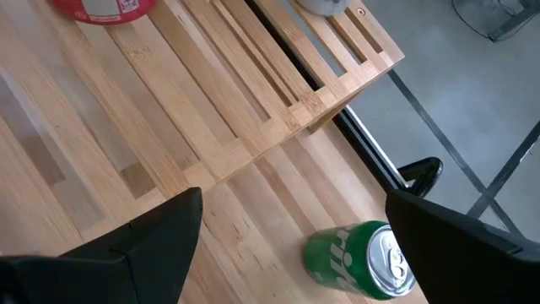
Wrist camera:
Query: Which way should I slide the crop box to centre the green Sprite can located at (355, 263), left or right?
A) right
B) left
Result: A) right
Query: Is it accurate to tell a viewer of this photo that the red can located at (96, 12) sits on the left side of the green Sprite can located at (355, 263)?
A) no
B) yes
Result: B) yes
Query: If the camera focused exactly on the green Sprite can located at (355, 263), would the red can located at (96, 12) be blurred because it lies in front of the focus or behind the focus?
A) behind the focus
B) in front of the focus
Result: B) in front of the focus
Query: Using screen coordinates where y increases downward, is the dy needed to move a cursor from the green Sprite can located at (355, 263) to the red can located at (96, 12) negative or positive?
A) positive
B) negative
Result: B) negative
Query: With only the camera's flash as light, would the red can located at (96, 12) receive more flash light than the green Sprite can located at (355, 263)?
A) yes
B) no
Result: A) yes
